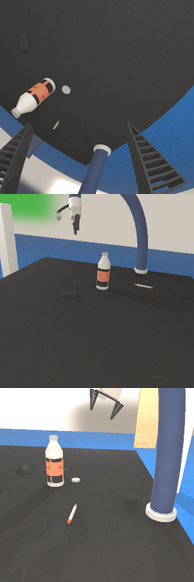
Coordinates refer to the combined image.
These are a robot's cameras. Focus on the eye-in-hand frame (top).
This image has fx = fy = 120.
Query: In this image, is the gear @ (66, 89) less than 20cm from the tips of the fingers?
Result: no
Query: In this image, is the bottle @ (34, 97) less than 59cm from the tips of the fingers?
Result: yes
